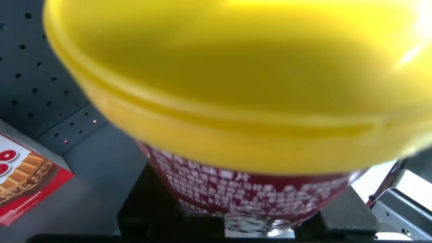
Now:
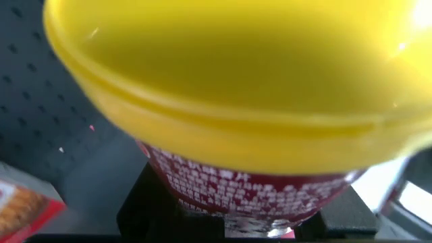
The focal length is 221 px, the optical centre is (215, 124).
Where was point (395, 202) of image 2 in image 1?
[393, 188]
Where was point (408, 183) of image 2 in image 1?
[407, 171]
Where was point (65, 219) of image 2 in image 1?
[72, 188]
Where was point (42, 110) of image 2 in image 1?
[54, 81]
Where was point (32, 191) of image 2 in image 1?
[43, 157]
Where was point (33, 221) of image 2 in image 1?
[44, 186]
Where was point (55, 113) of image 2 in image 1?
[66, 84]
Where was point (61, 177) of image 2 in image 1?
[69, 149]
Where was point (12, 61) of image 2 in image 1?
[28, 29]
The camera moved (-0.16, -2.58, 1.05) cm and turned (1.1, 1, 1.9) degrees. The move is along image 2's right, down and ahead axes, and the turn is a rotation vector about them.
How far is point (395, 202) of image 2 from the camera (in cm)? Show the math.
Same point in image 1: (393, 188)
Lens distortion: small
Without the rotation = (393, 188) rotated by (-1.1, -1, -1.9) degrees = (390, 186)
Shift in y = 186 − 202 = -16 px
Pixels from centre = 186 − 124 = 62 px
Depth = (focal length × move down − pixels from centre × move ahead) ÷ shift = (221 × (-2.58) − 62 × 1.05) ÷ (-16) = (-570.18 − 65.1) ÷ (-16) = -635.28 ÷ (-16) = 39.7 cm
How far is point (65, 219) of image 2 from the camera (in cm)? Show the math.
Same point in image 1: (72, 188)
Lens distortion: small
Without the rotation = (72, 188) rotated by (-1.1, -1, -1.9) degrees = (68, 198)
Shift in y = 198 − 219 = -21 px
Pixels from centre = 198 − 124 = 74 px
Depth = (focal length × move down − pixels from centre × move ahead) ÷ shift = (221 × (-2.58) − 74 × 1.05) ÷ (-21) = (-570.18 − 77.7) ÷ (-21) = -647.88 ÷ (-21) = 30.9 cm
